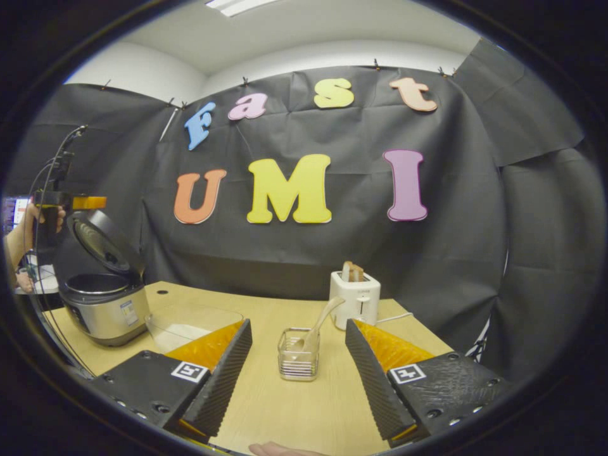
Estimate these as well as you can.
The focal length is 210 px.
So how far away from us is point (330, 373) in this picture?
That's 30.9 cm.
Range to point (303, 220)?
About 79.3 cm from the camera.
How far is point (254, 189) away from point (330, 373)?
Roughly 79.9 cm in a straight line.
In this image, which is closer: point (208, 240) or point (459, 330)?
Point (459, 330) is closest.
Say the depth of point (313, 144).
About 81.4 cm from the camera.
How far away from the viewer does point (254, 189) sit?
It's about 86.5 cm away.
